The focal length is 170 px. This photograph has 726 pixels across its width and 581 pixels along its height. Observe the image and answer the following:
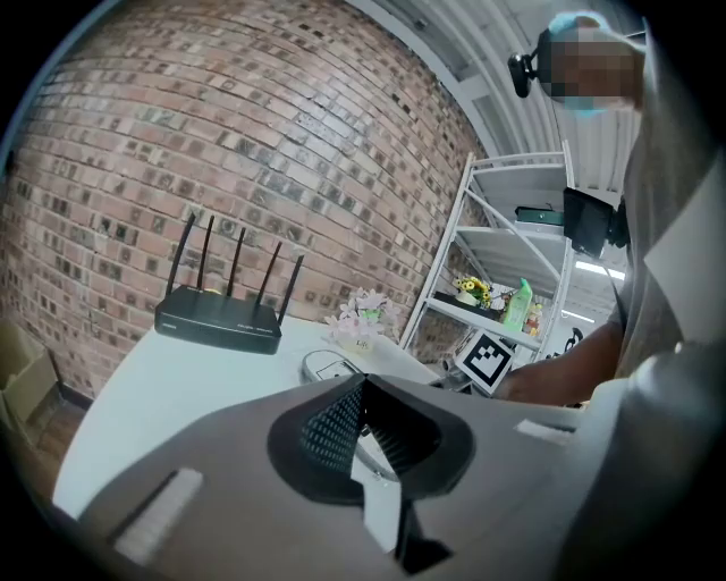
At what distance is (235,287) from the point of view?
461mm

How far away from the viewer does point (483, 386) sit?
0.167 metres

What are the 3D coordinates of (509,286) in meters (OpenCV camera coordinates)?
(1.298, -0.012, 1.222)

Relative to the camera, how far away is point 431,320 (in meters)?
1.051

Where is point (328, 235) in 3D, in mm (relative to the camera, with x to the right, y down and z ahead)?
(-118, -185, 579)

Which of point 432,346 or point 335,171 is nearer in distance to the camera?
point 335,171

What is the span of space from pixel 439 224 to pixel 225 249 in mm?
980

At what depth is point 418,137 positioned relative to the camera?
0.658 meters

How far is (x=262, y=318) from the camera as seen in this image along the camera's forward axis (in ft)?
1.208

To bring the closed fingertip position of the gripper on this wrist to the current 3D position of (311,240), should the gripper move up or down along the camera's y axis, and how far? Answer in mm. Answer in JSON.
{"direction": "up", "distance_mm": 216}

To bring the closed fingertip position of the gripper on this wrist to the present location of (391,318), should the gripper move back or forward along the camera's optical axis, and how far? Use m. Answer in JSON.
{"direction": "forward", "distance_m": 0.378}

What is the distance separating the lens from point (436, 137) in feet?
2.345

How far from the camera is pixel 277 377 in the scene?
27.1 centimetres

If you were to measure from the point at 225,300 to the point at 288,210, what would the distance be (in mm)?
325

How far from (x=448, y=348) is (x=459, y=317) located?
803 mm

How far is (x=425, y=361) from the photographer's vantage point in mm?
1152

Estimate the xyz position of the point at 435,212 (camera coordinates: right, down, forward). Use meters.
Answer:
(0.391, -0.404, 0.830)

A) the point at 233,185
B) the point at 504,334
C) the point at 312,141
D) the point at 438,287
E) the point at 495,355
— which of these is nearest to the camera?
the point at 495,355

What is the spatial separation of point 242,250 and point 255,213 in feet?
0.385

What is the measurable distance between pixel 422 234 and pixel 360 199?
386 millimetres

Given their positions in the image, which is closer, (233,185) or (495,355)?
(495,355)

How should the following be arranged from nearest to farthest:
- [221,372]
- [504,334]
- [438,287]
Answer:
[221,372] → [504,334] → [438,287]

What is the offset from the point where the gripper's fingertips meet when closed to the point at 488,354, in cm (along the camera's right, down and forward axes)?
(15.4, 3.2, 7.1)

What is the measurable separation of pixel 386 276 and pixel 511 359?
0.613 m

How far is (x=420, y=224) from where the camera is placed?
79.2 cm

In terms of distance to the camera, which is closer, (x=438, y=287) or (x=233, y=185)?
(x=233, y=185)

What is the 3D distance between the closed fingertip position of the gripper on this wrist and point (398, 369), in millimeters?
469
